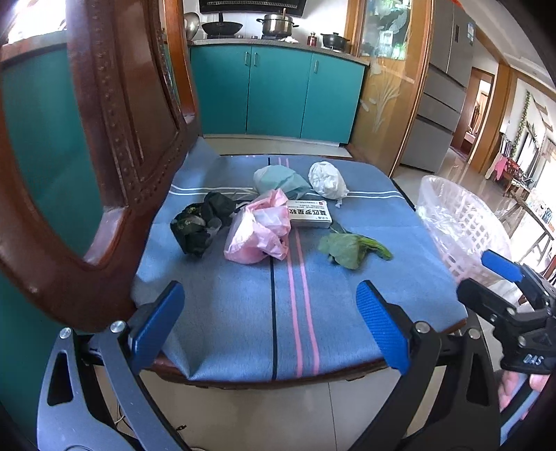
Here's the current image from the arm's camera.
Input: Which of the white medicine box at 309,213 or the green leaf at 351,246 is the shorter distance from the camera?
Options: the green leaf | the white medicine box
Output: the green leaf
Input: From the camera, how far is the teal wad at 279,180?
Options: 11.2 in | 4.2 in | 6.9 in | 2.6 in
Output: 11.2 in
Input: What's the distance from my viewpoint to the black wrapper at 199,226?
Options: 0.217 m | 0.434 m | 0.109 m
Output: 0.217 m
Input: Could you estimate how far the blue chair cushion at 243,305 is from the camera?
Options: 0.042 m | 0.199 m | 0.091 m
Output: 0.199 m
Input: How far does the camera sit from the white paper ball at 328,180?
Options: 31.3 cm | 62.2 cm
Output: 31.3 cm
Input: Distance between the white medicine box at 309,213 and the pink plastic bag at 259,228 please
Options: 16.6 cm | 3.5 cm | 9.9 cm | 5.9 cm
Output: 9.9 cm
